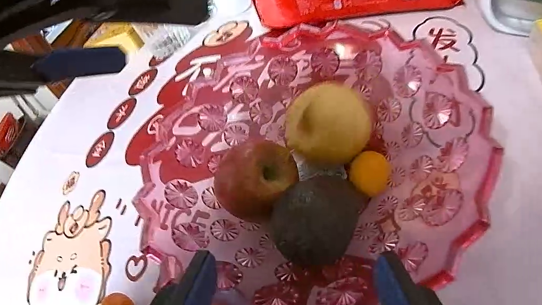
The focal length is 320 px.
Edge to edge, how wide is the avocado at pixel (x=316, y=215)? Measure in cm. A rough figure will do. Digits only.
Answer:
5
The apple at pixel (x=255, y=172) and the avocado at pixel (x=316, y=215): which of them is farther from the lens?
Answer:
apple
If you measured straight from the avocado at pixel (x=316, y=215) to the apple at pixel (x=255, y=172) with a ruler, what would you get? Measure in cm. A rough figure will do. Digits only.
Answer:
6
